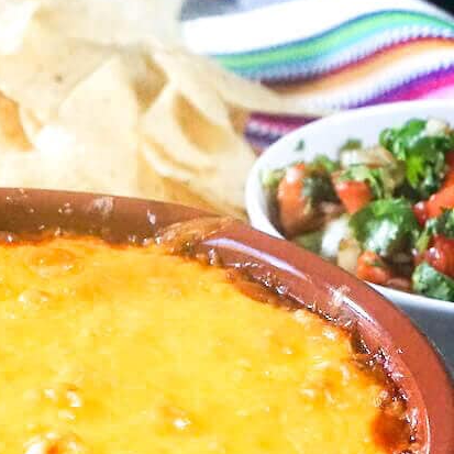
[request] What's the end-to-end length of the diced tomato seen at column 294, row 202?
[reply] 22 millimetres
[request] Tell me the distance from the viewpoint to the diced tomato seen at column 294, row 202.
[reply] 654 millimetres
